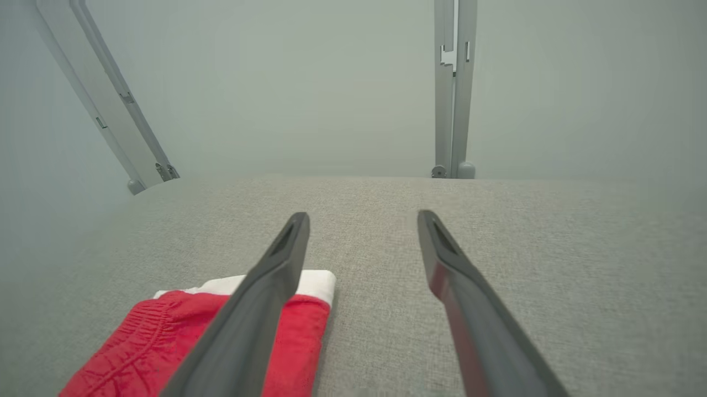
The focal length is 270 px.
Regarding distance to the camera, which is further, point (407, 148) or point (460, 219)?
point (407, 148)

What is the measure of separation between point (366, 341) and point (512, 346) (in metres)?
0.16

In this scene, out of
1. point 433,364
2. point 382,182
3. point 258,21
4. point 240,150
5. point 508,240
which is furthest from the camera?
point 240,150

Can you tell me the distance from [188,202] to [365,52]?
0.41 metres

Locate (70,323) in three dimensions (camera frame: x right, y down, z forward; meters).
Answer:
(-0.286, 0.128, 0.259)

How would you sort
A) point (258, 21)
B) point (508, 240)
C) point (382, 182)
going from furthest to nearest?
point (258, 21), point (382, 182), point (508, 240)

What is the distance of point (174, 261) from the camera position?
0.31m

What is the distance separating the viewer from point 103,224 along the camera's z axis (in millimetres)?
424

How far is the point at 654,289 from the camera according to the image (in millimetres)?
192

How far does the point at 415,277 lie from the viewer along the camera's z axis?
238mm

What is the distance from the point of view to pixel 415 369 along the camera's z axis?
0.18m

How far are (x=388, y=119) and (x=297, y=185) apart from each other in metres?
0.27

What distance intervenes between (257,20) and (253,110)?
0.656ft

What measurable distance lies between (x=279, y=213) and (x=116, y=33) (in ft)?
2.55

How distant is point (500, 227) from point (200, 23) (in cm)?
71.0

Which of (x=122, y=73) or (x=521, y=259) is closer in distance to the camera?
(x=521, y=259)

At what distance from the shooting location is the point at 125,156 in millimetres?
806

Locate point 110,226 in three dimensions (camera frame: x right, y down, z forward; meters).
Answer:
(-0.377, 0.045, 0.411)

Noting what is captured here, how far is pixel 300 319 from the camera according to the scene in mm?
190

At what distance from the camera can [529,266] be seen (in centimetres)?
22.7

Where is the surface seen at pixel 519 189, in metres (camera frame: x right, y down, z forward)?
(0.200, -0.009, 0.321)

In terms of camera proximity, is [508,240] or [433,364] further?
[508,240]

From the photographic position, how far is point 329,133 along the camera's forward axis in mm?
632
